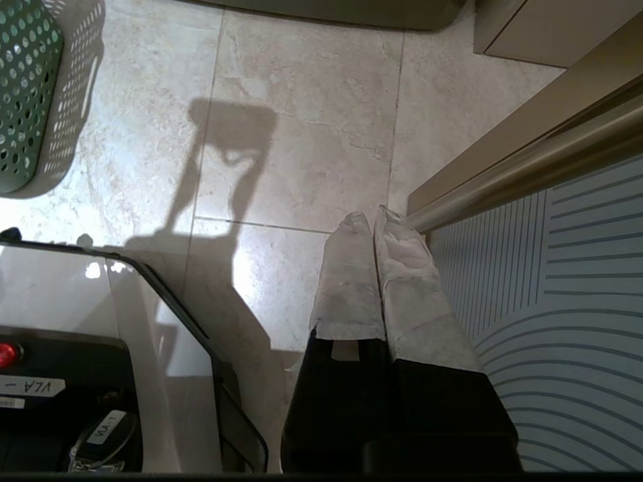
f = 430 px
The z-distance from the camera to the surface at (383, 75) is 80cm.
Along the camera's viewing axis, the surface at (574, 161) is 19cm out.
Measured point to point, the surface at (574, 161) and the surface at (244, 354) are 66cm apart.
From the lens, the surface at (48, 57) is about 73cm away.
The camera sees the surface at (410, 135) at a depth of 80cm.
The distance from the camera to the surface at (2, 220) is 75cm.
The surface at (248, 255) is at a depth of 76cm.
